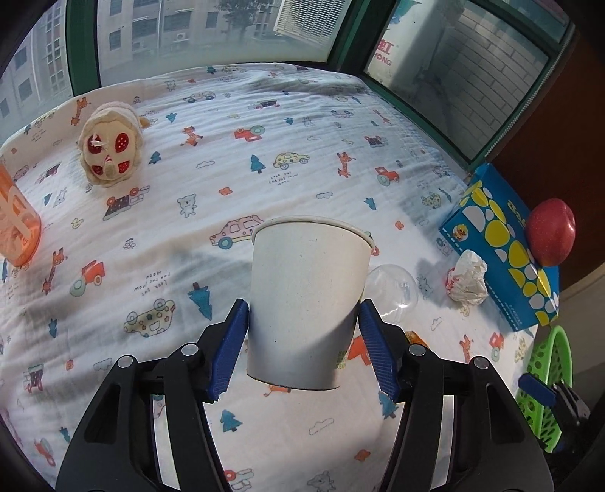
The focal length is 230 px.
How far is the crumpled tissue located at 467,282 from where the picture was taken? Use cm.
Roughly 19.6 centimeters
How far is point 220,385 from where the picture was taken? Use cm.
Roughly 6.7 centimeters
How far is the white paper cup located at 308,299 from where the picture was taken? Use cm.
Roughly 10.5 centimeters
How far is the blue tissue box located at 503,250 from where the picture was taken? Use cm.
Roughly 20.6 centimeters
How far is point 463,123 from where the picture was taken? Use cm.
Roughly 76.4 centimeters
